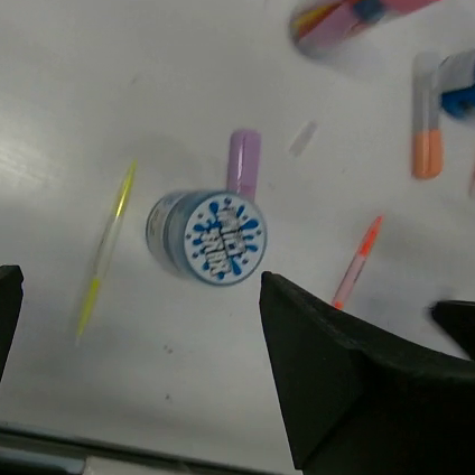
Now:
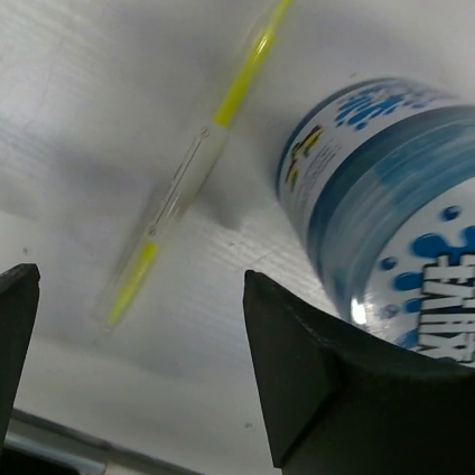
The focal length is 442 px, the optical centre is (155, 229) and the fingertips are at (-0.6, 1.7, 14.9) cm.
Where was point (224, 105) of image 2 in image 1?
[117, 208]
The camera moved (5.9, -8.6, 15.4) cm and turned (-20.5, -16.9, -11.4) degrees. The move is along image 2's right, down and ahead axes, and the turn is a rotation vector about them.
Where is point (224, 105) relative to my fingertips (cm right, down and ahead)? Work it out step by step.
Match in image 1: (117, 208)
Lens distortion: small
Without the rotation = (117, 208) rotated by (20.5, 16.9, 11.4) degrees = (275, 43)
Disparity in y = 43 − 105 = -62 px
Pixels from centre = 43 − 229 = -186 px
Depth = (focal length × move down − pixels from centre × move ahead) ÷ disparity = (442 × (-8.6) − (-186) × 15.4) ÷ (-62) = (-3801.2 − (-2864.4)) ÷ (-62) = -936.8 ÷ (-62) = 15.1 cm
Right of the camera = (x − centre x) × depth ÷ focal length = (224 − 155) × 15.1 ÷ 442 = 2.4 cm
Down from the camera = (y − centre y) × depth ÷ focal length = (105 − 229) × 15.1 ÷ 442 = -4.2 cm
From the fingertips = (right, down, depth) − fingertips = (2.4, -4.2, 15.1) − (-0.6, 1.7, 14.9) = (3.0, -5.9, 0.2) cm
Would the fingertips close on that exact spot? no
